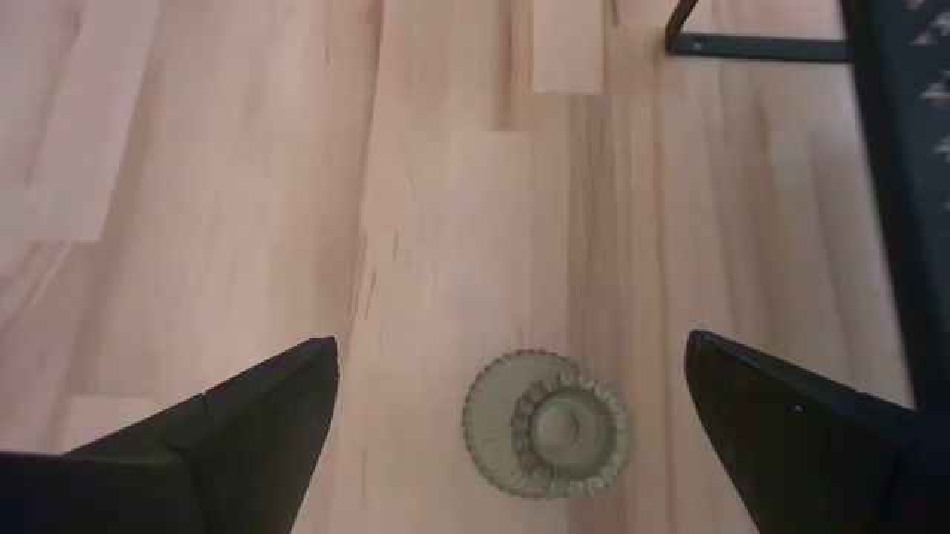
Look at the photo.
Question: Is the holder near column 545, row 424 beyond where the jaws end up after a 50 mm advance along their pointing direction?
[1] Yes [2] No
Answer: [2] No

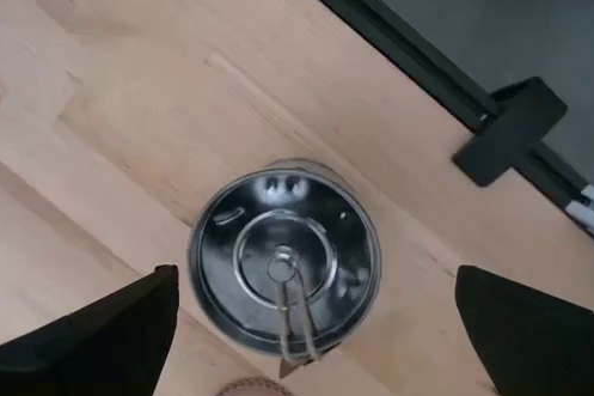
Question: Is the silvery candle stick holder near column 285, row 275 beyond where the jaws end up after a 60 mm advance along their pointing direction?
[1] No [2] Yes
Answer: [1] No

